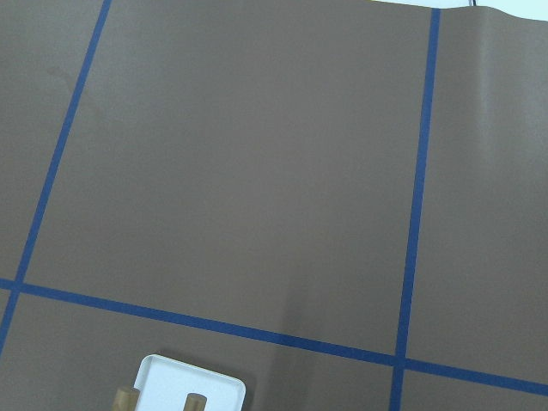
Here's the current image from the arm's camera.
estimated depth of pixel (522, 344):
37.8 cm
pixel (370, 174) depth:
42.6 cm
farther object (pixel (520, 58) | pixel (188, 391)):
pixel (520, 58)
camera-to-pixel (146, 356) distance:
39.5 cm
